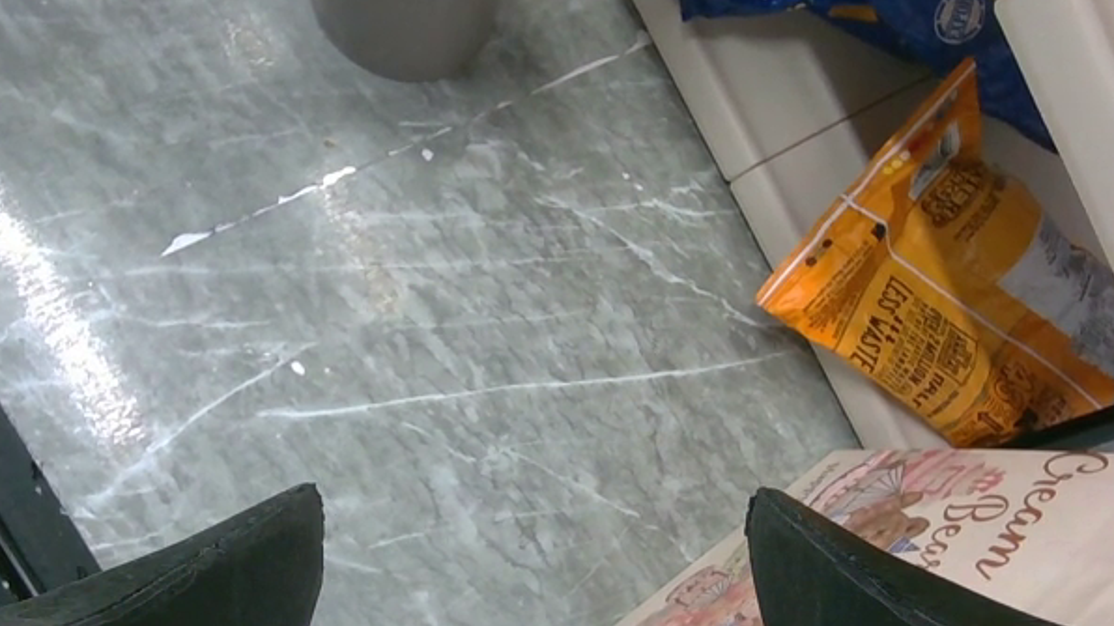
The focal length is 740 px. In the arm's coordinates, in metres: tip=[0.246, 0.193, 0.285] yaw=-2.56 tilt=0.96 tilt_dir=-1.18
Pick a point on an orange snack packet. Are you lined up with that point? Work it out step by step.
Orange snack packet: at (935, 277)
Spot straight below the gripper: (429, 475)
Offset right in the picture ≈ 0.295 m
Offset up in the picture ≈ 0.118 m
Picture right, in the arm's axes = (cos(yaw), sin(yaw)) = (cos(-2.56), sin(-2.56)) = (-0.836, -0.549)
Picture up, in the arm's axes = (-sin(yaw), cos(yaw)) = (0.549, -0.836)
Move = offset right * picture right + offset up * picture up = 0.295 * (-0.836, -0.549) + 0.118 * (0.549, -0.836) = (-0.182, -0.261) m
Goal = tip + move = (0.246, 0.193) + (-0.182, -0.261) = (0.064, -0.068) m
Distance to move = sqrt((-0.182)^2 + (-0.261)^2) = 0.318 m
Lined up (within 0.02 m)? 0.318 >= 0.02, so no
